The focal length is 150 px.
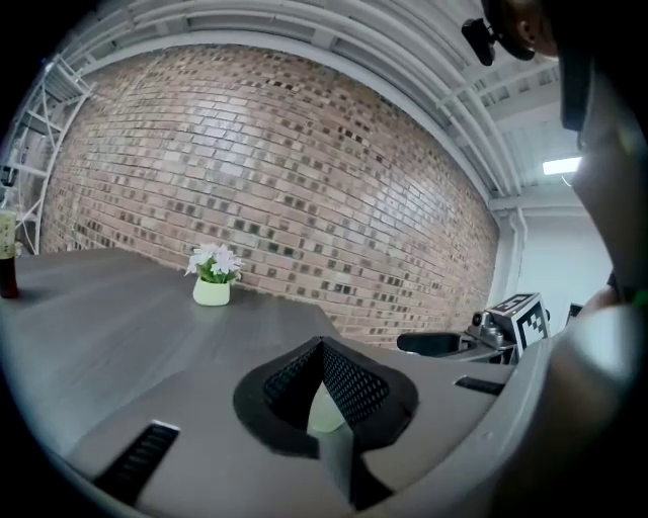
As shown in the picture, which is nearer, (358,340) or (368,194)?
(368,194)

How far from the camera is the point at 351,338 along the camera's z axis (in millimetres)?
921

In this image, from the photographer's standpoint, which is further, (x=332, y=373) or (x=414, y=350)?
(x=414, y=350)

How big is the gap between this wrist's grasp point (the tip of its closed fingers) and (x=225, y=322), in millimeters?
427

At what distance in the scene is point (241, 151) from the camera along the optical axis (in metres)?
0.618

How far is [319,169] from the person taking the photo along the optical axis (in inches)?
29.57

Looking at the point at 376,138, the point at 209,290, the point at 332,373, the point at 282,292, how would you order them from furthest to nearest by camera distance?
1. the point at 376,138
2. the point at 282,292
3. the point at 209,290
4. the point at 332,373

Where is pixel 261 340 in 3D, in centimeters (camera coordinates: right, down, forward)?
(-17.0, 22.8, 37.1)

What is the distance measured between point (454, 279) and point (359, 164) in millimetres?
1421

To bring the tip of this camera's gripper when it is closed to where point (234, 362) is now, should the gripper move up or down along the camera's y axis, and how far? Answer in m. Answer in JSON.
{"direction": "down", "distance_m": 0.170}

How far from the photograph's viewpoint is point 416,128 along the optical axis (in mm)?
953

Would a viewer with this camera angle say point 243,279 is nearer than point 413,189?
Yes

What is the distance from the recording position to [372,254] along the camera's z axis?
0.900 m

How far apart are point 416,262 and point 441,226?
0.454 meters

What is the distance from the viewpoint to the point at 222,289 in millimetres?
463

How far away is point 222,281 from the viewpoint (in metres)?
0.469

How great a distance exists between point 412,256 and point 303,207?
0.828 m

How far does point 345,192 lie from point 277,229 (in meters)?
0.421

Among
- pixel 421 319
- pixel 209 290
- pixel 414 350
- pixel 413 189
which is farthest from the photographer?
pixel 421 319

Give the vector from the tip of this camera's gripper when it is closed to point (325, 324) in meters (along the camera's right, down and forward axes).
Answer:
(-0.002, 0.225, 0.494)

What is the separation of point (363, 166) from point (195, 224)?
38.02 inches

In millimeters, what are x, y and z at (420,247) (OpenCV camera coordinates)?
(726, -76, 1037)

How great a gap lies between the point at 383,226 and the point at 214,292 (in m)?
0.926

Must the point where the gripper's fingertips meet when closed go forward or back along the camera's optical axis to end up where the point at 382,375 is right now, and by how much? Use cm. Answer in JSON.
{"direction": "back", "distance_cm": 5.6}

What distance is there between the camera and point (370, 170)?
84.4cm

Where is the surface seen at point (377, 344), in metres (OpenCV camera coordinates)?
(0.389, 0.641, 1.000)

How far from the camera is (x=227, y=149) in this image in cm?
59.4
